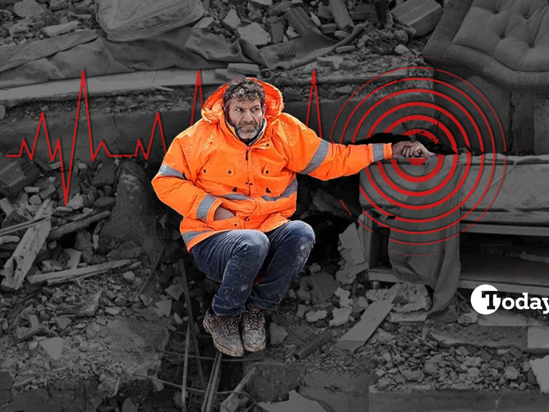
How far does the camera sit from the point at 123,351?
6342 mm

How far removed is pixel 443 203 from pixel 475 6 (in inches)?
58.5

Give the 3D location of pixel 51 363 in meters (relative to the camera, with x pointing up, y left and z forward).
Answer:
(-0.96, 1.35, 6.24)

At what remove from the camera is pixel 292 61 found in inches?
279

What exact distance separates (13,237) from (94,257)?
1.74 feet

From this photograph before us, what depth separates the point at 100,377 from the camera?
622cm

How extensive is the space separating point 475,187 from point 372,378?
1.32 meters

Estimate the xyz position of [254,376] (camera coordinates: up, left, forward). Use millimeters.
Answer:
(-1069, 127, 6464)

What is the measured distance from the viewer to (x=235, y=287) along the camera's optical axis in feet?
19.6

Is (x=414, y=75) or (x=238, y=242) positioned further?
(x=414, y=75)

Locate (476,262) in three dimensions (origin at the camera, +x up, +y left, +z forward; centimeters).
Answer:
(-37, -130, 667)

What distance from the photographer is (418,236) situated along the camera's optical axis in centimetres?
633

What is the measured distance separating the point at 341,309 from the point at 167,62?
2110 millimetres

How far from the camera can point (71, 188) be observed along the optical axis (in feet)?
22.7

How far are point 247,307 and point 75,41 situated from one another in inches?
93.2

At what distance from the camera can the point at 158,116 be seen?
6.88m

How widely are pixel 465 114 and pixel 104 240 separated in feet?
8.40

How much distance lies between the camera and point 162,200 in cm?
612

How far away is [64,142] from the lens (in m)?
7.02
